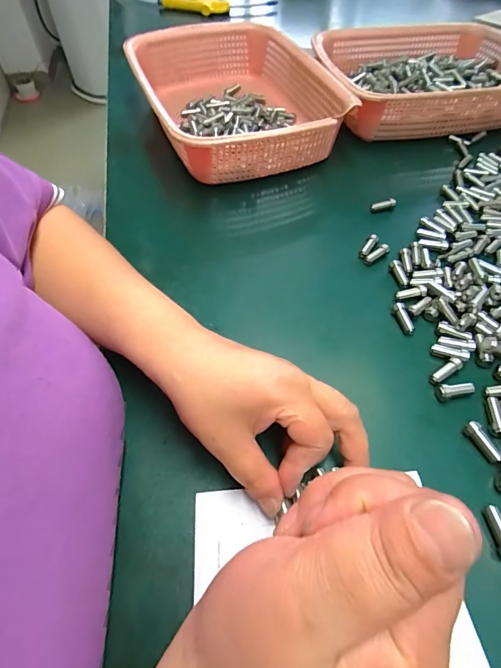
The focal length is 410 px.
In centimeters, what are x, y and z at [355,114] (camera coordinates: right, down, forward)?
(12.1, -25.3, 43.4)

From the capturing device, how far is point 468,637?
0.697 feet

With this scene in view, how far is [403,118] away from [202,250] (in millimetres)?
295

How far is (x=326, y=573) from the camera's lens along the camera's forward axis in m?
0.115

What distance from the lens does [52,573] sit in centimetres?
19.7

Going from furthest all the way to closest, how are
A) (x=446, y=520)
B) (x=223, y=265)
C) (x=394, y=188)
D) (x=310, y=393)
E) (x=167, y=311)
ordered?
1. (x=394, y=188)
2. (x=223, y=265)
3. (x=167, y=311)
4. (x=310, y=393)
5. (x=446, y=520)

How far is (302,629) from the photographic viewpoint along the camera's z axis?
0.378ft

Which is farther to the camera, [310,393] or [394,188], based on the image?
[394,188]

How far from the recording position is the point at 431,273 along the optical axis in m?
0.354

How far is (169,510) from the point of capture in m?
0.262

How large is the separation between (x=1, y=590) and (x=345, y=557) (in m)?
0.145

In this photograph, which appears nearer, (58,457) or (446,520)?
(446,520)

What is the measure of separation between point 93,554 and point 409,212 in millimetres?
392

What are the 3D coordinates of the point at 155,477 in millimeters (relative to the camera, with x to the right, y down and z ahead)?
(-59, 88, 274)

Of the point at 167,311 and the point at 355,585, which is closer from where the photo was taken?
the point at 355,585

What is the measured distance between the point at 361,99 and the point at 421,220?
15.2cm

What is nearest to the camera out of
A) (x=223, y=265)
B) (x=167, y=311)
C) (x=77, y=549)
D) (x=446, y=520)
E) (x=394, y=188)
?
(x=446, y=520)

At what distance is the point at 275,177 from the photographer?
44.6cm

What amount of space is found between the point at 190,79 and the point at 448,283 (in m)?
0.473

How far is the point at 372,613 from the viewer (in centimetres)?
11.0

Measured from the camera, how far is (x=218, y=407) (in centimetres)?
23.6

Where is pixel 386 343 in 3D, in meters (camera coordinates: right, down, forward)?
(0.112, 0.006, 0.332)

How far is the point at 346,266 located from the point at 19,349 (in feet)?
0.894
